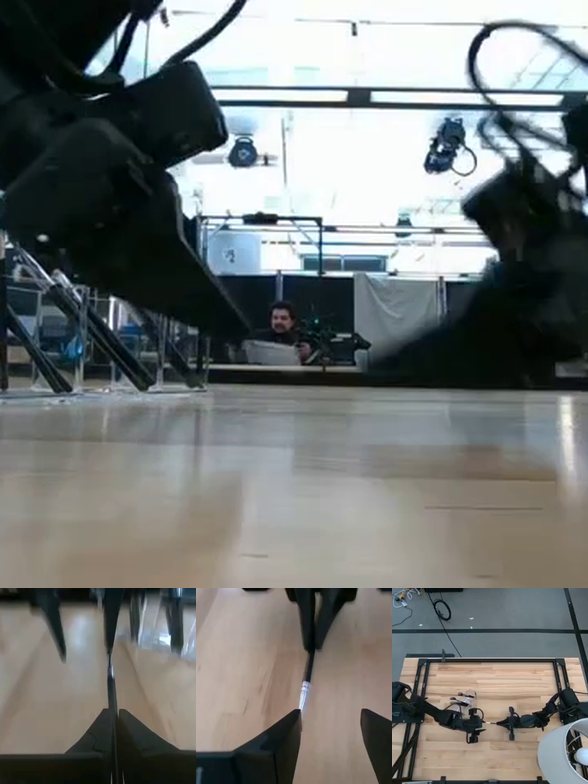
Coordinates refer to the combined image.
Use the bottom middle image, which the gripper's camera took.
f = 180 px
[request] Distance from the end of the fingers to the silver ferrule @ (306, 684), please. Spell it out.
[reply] Sixty-nine millimetres.
